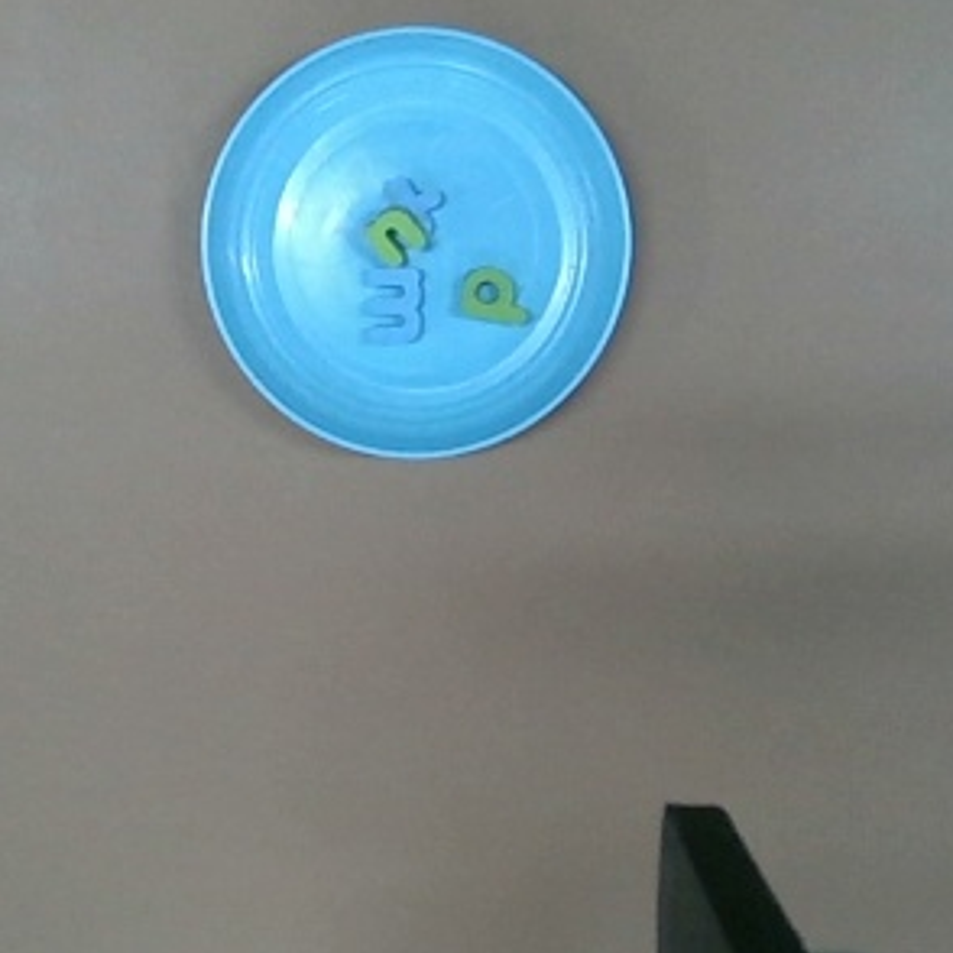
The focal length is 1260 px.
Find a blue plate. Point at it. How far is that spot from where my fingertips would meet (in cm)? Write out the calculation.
Where the fingertips would meet: at (287, 874), depth ~ 16.4 cm
Blue plate: at (416, 209), depth ~ 59.9 cm
Ahead = object depth - fingertip depth = 59.9 - 16.4 = 43.5 cm
Right of the fingertips ~ 3.4 cm
Down from the fingertips ~ -15.3 cm
Distance = sqrt(ahead**2 + right**2 + down**2) = sqrt(43.5**2 + 3.4**2 + (-15.3)**2) = 46.2 cm
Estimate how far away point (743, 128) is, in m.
0.597
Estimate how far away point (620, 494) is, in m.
0.615
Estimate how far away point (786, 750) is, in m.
0.626
